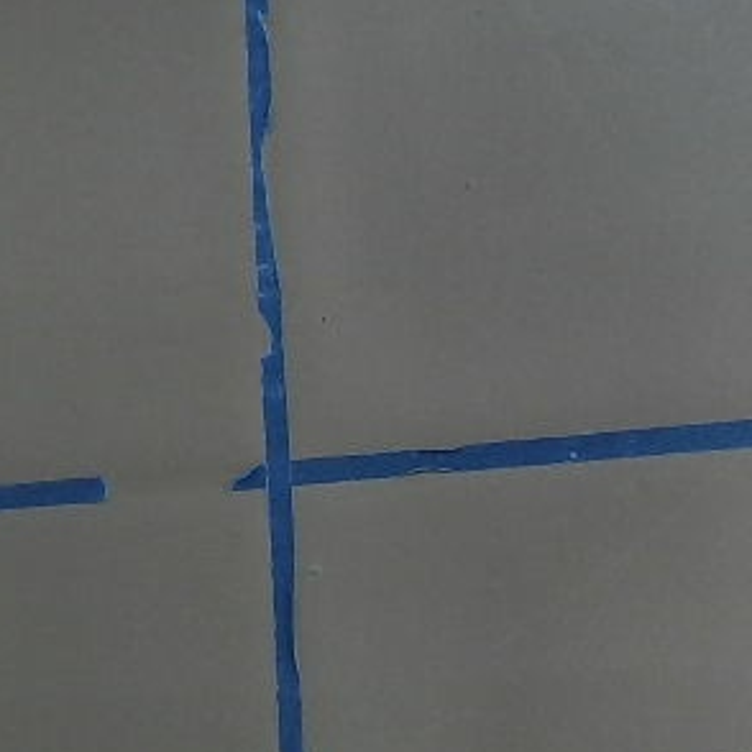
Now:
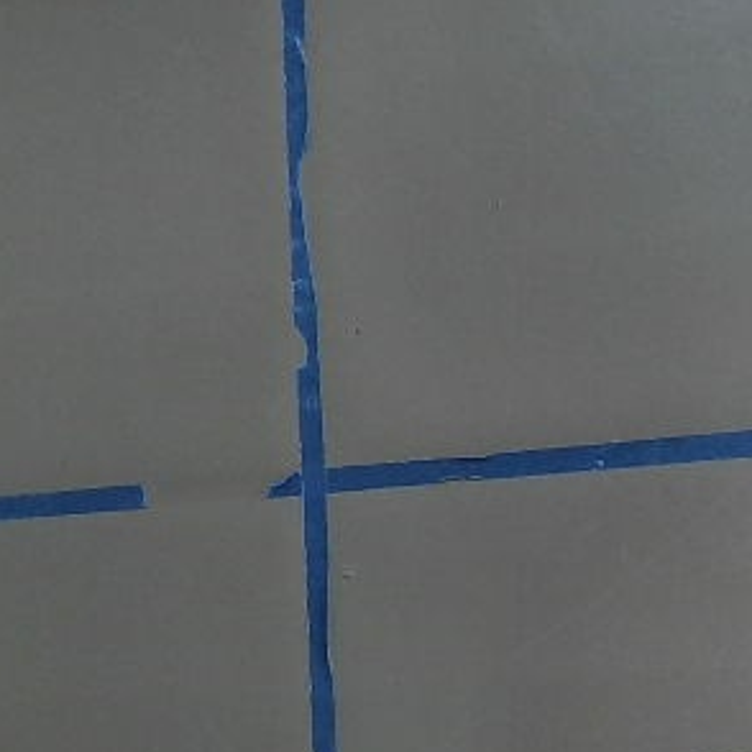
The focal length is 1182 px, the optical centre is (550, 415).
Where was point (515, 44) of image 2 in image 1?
[485, 20]
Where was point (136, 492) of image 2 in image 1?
[97, 485]
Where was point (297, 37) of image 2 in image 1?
[260, 12]
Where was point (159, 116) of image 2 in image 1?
[118, 95]
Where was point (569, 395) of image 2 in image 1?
[541, 385]
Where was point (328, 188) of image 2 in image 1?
[292, 169]
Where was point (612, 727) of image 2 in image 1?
[585, 727]
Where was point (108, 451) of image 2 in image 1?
[68, 442]
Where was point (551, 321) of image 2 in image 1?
[522, 308]
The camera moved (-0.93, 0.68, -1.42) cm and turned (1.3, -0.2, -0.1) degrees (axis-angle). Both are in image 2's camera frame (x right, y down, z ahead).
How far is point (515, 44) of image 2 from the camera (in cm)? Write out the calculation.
Same point in image 1: (485, 20)
Lens distortion: small
Corrected for the turn = (485, 20) rotated by (-1.3, 0.2, 0.1) degrees = (490, 50)
Parallax in x = 490 − 515 = -25 px
Pixels from centre = 490 − 550 = -60 px
Depth = (focal length × move right − pixels from centre × move ahead) / parallax = (1182 × (-0.93) − (-60) × (-1.42)) / (-25) = (-1099.26 − 85.2) / (-25) = -1184.46 / (-25) = 47.4 cm
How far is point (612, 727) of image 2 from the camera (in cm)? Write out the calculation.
Same point in image 1: (585, 727)
Lens distortion: small
Corrected for the turn = (585, 727) rotated by (-1.3, 0.2, 0.1) degrees = (589, 756)
Parallax in y = 756 − 727 = 29 px
Pixels from centre = 756 − 415 = 341 px
Depth = (focal length × move down − pixels from centre × move ahead) / parallax = (1182 × 0.68 − 341 × (-1.42)) / 29 = (803.76 − (-484.22)) / 29 = 1287.98 / 29 = 44.4 cm
